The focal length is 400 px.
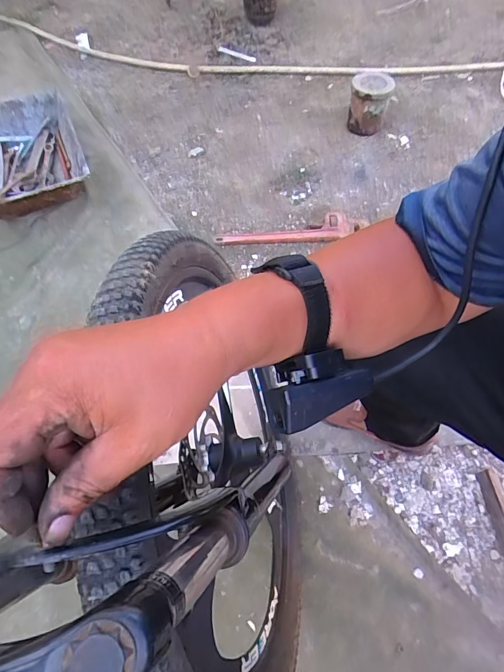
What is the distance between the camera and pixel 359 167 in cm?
115.9

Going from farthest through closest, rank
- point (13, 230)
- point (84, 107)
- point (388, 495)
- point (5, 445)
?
point (84, 107) > point (13, 230) > point (388, 495) > point (5, 445)

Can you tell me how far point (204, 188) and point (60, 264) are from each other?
441 mm

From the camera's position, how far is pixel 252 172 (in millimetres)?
1165

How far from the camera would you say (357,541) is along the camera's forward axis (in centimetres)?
68.2

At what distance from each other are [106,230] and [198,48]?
0.811 m

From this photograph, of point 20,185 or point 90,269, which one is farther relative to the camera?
point 20,185

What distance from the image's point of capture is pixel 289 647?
1.632 ft

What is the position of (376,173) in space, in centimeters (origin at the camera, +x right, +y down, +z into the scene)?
(35.1, -45.8, 114.5)

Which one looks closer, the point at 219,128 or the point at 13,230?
the point at 13,230

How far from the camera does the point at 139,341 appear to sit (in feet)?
0.625

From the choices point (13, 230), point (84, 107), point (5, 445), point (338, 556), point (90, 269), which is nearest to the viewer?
point (5, 445)

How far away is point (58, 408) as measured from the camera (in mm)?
171

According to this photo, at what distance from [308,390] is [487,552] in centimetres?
63.1

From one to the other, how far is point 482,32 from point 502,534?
158.3cm

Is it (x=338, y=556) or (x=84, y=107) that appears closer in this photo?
(x=338, y=556)

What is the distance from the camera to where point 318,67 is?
1356mm

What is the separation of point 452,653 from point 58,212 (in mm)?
1258

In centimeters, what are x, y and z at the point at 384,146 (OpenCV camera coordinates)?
(38.8, -55.6, 119.8)

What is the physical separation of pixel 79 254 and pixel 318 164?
71.2cm

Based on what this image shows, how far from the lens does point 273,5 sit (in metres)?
1.404

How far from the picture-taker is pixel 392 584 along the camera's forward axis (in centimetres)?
64.6

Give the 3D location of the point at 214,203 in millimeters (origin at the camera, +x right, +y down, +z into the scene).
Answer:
(-104, -366, 1121)
